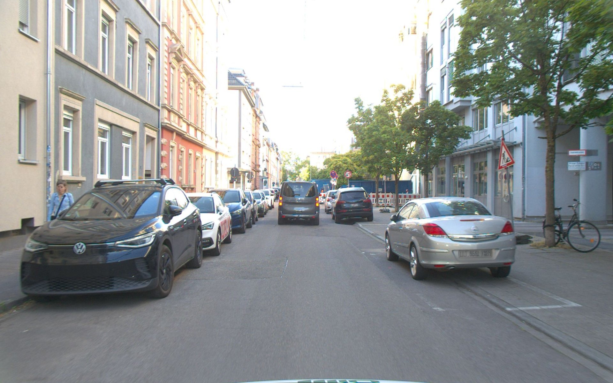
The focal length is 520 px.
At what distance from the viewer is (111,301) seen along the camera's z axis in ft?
23.6

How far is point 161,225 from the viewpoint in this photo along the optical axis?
7.34m

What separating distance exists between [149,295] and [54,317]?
4.06 ft

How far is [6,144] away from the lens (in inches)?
430

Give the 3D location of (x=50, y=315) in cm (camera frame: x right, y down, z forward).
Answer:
(-332, 154, 655)

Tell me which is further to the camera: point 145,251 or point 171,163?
point 171,163

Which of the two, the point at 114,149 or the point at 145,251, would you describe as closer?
the point at 145,251

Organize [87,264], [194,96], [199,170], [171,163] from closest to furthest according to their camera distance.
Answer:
[87,264]
[171,163]
[194,96]
[199,170]

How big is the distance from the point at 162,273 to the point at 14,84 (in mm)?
6794

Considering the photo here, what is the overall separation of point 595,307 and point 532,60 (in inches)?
315

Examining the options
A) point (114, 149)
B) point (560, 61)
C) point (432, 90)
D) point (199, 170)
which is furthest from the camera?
point (432, 90)

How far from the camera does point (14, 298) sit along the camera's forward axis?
714cm

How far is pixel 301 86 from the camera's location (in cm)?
3045

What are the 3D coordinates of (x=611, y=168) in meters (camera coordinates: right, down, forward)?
(13.60, -0.84, 23.33)

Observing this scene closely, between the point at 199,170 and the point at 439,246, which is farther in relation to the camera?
the point at 199,170

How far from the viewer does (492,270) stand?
970 centimetres

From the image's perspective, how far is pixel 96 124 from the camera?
16189 millimetres

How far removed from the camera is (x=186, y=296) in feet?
24.5

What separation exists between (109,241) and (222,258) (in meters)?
5.40

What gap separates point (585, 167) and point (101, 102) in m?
17.2

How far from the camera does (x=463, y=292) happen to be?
8114mm

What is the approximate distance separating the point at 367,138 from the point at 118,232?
2710 centimetres

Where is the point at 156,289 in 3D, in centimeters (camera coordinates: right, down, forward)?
(-214, 133, 713)
